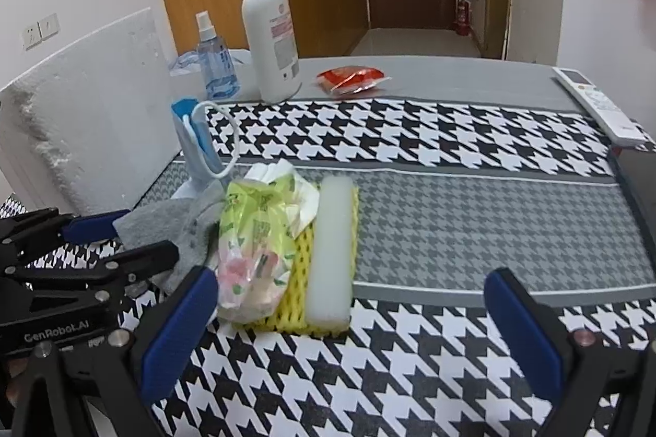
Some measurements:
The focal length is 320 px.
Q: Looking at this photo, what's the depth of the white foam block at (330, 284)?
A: 15.4 centimeters.
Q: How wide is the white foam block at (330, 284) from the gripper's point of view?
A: 2.1 centimeters.
